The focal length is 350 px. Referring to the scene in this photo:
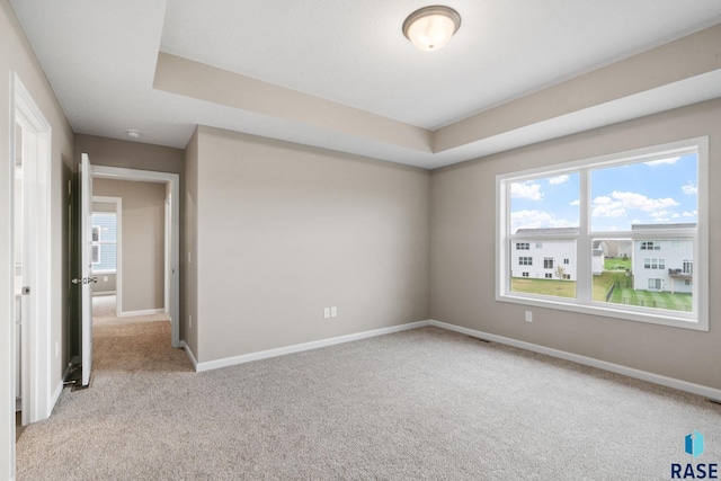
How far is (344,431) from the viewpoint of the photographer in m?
2.33

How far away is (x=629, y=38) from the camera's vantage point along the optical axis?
2.50 metres

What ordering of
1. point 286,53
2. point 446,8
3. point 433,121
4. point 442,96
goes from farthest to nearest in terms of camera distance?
1. point 433,121
2. point 442,96
3. point 286,53
4. point 446,8

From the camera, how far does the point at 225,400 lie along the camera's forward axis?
110 inches

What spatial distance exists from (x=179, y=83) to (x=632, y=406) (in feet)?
14.2

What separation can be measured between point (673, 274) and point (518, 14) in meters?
2.70

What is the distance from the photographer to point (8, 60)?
1.72 metres

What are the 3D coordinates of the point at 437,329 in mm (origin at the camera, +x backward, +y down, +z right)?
(-5066, 1284, 1113)

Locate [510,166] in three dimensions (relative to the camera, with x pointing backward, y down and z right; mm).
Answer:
(-4293, -909, 1838)

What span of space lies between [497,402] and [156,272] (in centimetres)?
590

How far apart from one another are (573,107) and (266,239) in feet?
10.6

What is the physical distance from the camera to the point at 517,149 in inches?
166

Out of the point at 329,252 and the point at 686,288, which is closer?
the point at 686,288

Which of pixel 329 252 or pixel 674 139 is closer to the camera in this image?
pixel 674 139

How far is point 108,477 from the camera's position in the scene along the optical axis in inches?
74.5

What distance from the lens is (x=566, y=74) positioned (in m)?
3.04

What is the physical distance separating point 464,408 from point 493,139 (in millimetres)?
2748

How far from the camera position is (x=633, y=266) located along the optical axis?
342 cm

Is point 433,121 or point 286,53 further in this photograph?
point 433,121

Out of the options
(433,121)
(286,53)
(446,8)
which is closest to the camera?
(446,8)

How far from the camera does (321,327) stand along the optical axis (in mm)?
4270

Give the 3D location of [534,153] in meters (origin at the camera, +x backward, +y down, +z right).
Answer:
(-4.06, -1.00, 2.01)

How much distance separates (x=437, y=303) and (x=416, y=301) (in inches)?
13.0
